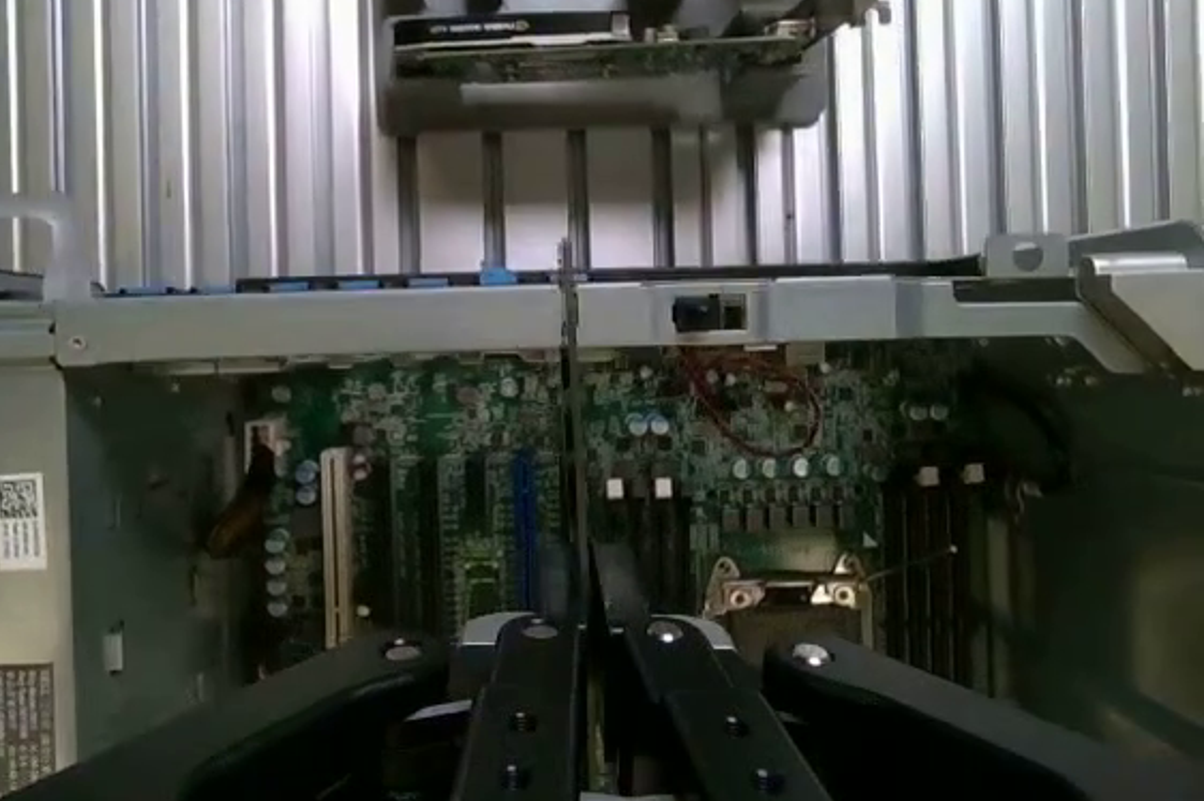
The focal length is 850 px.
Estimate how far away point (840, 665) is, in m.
0.101
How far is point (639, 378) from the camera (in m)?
0.376
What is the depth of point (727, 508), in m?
0.374
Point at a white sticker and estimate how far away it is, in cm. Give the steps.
Pixel: (20, 515)
Edge pixels: (17, 473), (23, 570)
Span in pixels = sqrt((23 - 17)^2 + (570 - 473)^2) = 97 px
Actual span ≈ 2.6 cm
Distance from the camera = focal length * actual span / span in pixels = 850 * 2.6 / 97 = 22.8 cm
